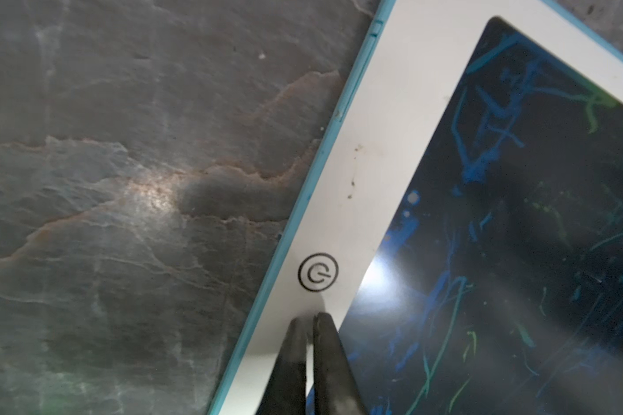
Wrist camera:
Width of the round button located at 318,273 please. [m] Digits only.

0.013

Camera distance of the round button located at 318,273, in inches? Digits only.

3.7

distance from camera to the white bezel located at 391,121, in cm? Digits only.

8.7

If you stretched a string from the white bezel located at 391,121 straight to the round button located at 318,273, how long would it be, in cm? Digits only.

4.9

